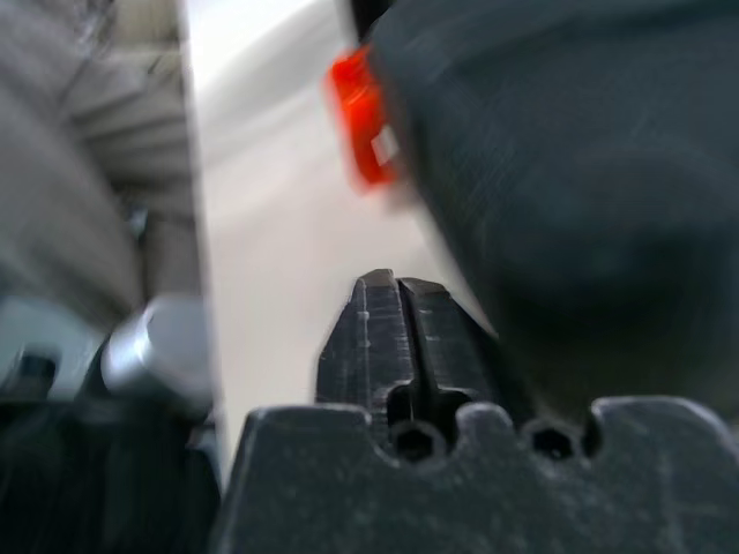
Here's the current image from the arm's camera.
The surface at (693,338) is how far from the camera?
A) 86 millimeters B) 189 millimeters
A)
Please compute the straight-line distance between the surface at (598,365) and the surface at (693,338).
18 millimeters
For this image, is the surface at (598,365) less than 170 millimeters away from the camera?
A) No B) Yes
B)
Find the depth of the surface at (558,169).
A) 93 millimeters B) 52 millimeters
A)
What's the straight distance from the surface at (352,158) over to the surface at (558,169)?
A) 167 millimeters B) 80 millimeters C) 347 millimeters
B)
